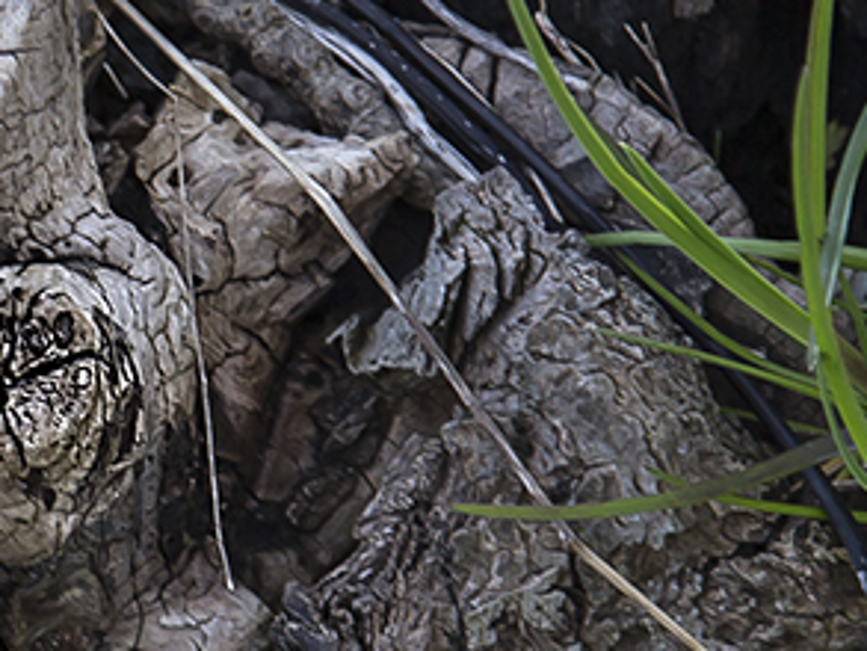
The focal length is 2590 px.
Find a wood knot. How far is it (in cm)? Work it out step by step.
Position in the image: (28, 406)
Edge pixels: (7, 563), (48, 264)
Size in pixels = √((48 − 7)² + (563 − 264)²) = 302 px
Actual size ≈ 3.6 cm
Distance = focal length × actual size / size in pixels = 2590 × 3.6 / 302 = 30.9 cm
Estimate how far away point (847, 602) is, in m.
0.344
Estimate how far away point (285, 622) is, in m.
0.341
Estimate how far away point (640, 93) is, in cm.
36.3
